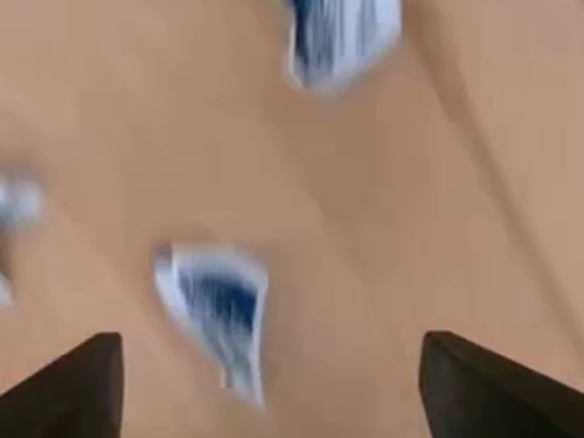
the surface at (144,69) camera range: 195 millimetres
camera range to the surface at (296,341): 219 millimetres
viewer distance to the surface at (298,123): 202 millimetres
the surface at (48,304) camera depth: 211 millimetres
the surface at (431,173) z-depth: 208 millimetres
